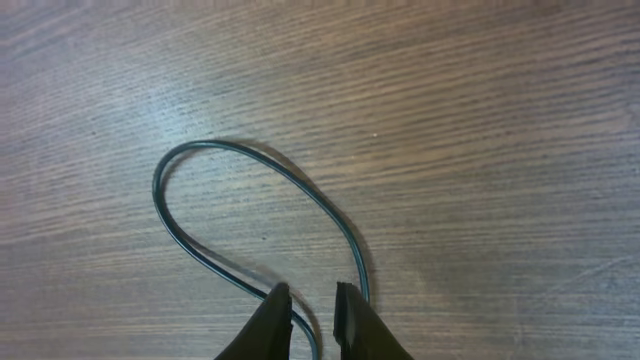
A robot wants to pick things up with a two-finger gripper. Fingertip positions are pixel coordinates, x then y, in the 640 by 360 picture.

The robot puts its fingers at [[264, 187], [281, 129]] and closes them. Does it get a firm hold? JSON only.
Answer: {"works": true}

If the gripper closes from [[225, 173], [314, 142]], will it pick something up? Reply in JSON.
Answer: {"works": false, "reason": "slips"}

